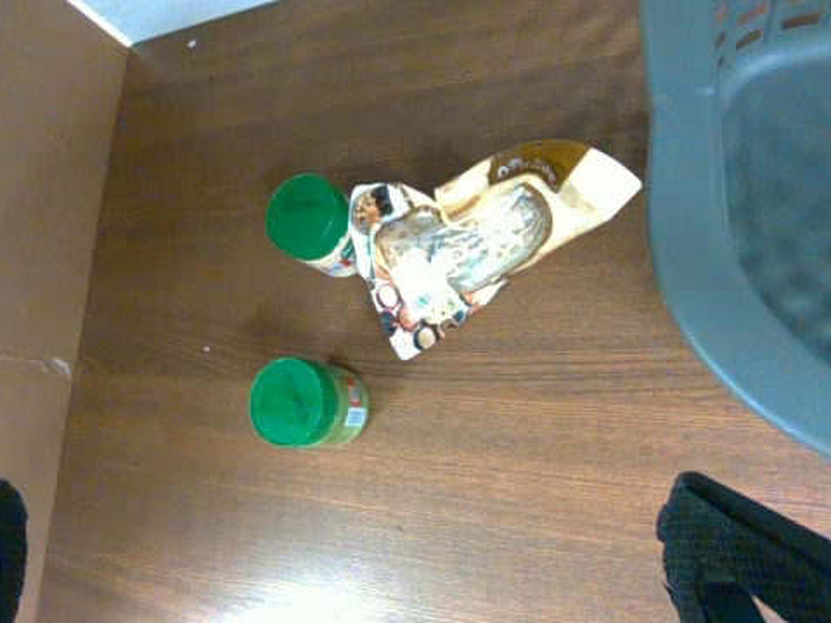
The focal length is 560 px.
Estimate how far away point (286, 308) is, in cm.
53.6
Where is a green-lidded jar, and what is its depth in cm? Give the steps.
Location: (309, 400)
Endpoints: (250, 403), (367, 403)
Size in pixels = 367 - 250 = 117 px
Real size: about 9.4 cm
Depth = focal length * real size / size in pixels = 560 * 9.4 / 117 = 45.0 cm
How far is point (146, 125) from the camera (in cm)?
67.4
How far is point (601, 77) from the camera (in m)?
0.449
